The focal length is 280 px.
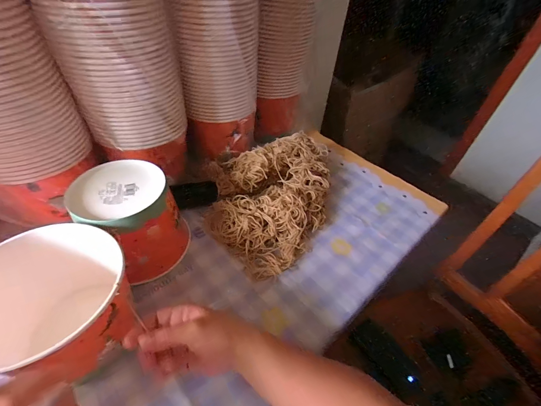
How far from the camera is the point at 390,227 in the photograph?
1.824 feet

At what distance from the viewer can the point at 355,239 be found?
530 millimetres

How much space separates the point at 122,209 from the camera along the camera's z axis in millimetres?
378

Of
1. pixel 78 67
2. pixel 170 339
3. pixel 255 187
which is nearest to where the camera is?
pixel 170 339

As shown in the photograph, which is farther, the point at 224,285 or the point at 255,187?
the point at 255,187

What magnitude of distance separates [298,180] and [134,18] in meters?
0.361

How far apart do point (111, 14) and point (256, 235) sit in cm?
36.5

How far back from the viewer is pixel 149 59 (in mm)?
395

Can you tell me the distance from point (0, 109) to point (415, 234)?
686 mm

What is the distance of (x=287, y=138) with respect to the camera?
61.7cm

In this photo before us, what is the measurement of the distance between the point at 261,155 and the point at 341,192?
201 mm

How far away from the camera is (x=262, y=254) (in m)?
0.474

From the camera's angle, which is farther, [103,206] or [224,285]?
[224,285]

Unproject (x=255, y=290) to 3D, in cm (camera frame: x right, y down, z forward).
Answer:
(-2.3, 13.7, 42.9)

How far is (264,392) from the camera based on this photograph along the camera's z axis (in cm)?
31.7

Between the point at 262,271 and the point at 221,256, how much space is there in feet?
0.252

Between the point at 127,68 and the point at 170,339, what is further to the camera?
the point at 127,68

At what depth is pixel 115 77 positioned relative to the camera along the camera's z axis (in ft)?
1.255

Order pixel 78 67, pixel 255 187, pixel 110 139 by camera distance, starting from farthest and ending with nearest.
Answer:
pixel 255 187 > pixel 110 139 > pixel 78 67

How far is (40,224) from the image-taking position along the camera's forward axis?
45.3cm

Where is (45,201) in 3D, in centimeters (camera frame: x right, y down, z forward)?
(-36.8, -0.2, 44.9)

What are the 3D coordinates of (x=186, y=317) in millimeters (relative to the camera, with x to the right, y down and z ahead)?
(-97, 132, 317)
